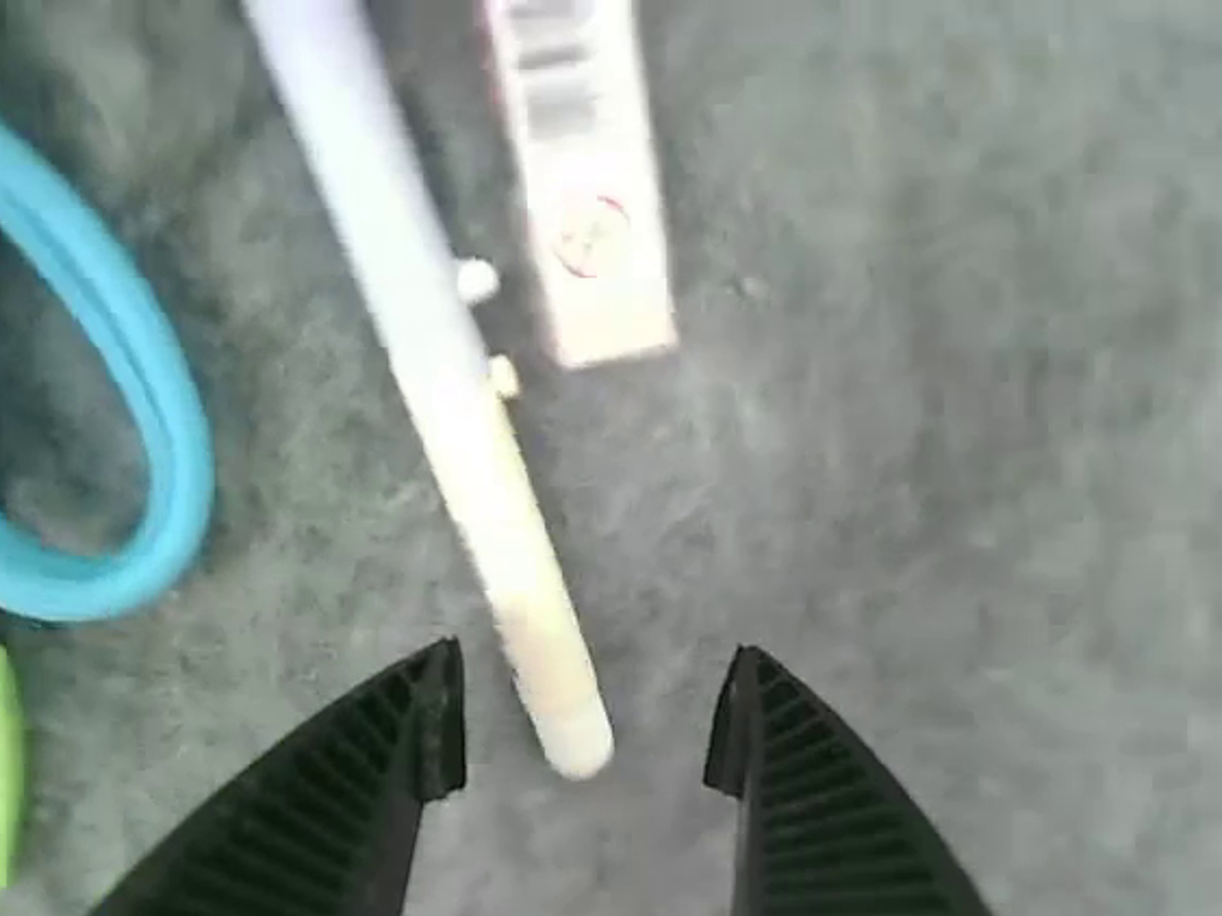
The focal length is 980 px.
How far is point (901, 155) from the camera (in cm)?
14.8
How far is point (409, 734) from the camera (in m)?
0.12
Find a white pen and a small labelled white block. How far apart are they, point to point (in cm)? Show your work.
White pen: at (419, 391), depth ≈ 13.6 cm
Small labelled white block: at (582, 174), depth ≈ 13.3 cm
Gap in the image plane ≈ 3.7 cm
Depth gap = 13.6 - 13.3 = 0.3 cm
Distance = √(gap in the image plane² + depth gap²) = √(3.7² + 0.3²) = 3.7 cm
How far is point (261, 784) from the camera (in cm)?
10.2
